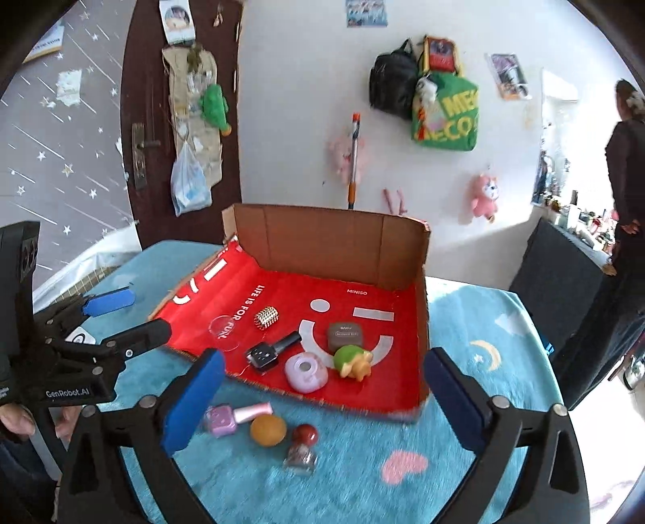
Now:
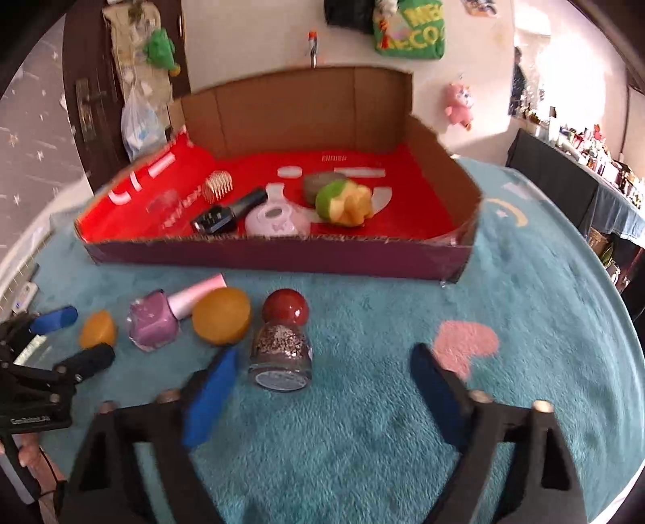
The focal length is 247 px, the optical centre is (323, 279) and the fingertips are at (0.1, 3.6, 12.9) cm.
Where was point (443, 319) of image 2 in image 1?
[396, 448]
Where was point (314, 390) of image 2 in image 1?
[314, 477]
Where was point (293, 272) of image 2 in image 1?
[313, 407]
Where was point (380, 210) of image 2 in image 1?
[379, 361]
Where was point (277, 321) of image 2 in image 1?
[301, 443]
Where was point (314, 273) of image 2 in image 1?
[325, 409]
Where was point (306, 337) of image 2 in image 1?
[314, 451]
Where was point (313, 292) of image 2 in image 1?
[323, 423]
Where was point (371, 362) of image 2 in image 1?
[347, 467]
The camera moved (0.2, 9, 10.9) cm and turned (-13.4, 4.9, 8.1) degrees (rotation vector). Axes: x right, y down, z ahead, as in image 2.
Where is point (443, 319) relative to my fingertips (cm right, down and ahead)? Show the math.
In image 1: (396, 448)
Lens distortion: too large to triangulate
Depth ≈ 14.2 cm
Right of the camera ≈ 7.6 cm
Down from the camera ≈ 2.5 cm
Offset = (right, down, depth) - fingertips = (7.6, 2.5, 14.2) - (0.1, 3.6, 12.9) = (7.5, -1.1, 1.3) cm
Between the fingers? no
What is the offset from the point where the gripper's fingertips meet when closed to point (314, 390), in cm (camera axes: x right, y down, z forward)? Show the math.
In image 1: (314, 477)
Lens distortion: too large to triangulate
Depth ≈ 11.7 cm
Right of the camera ≈ -0.5 cm
Down from the camera ≈ 5.7 cm
Offset = (right, down, depth) - fingertips = (-0.5, 5.7, 11.7) - (0.1, 3.6, 12.9) = (-0.6, 2.1, -1.2) cm
Between the fingers? maybe
